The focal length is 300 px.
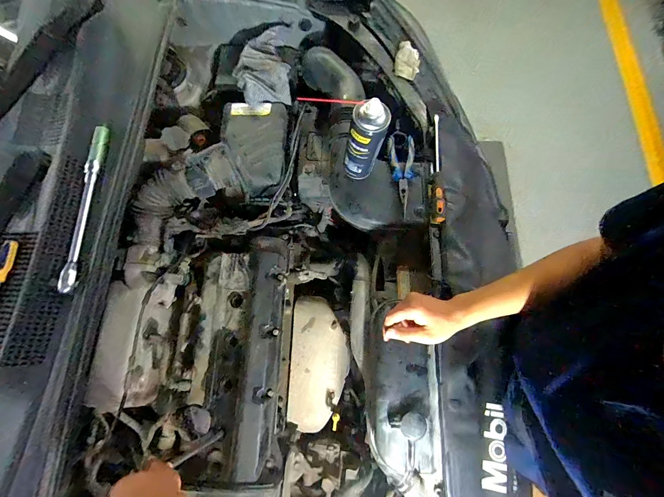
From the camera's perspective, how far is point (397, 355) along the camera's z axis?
55.1 cm

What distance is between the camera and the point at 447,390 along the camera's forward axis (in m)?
0.53

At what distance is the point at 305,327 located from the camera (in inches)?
29.84

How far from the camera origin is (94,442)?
0.63 metres

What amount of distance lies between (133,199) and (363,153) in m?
0.51

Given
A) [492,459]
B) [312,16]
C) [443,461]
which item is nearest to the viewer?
[443,461]

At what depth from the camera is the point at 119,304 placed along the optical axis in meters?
0.63

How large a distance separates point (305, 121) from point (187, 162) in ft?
1.05

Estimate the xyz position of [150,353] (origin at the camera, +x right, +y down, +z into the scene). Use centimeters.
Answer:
(-38.8, 22.5, 63.3)

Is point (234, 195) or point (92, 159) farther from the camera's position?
point (234, 195)

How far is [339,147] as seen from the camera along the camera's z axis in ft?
2.17

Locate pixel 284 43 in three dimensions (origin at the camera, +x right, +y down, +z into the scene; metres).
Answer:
(-0.125, -0.544, 0.781)

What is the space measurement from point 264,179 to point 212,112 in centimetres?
26.8

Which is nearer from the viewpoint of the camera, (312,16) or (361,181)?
(361,181)

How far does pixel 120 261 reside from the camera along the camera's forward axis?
2.098 ft

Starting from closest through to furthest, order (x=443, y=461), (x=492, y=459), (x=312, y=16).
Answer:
(x=443, y=461) → (x=492, y=459) → (x=312, y=16)

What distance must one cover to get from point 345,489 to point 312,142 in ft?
2.70

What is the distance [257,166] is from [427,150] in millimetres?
395

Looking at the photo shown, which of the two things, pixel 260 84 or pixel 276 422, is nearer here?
pixel 276 422

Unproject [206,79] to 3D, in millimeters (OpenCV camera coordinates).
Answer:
(-347, -466, 814)

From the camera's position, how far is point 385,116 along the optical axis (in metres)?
0.47

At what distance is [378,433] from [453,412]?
0.14 m

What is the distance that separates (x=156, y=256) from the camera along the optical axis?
2.213 ft
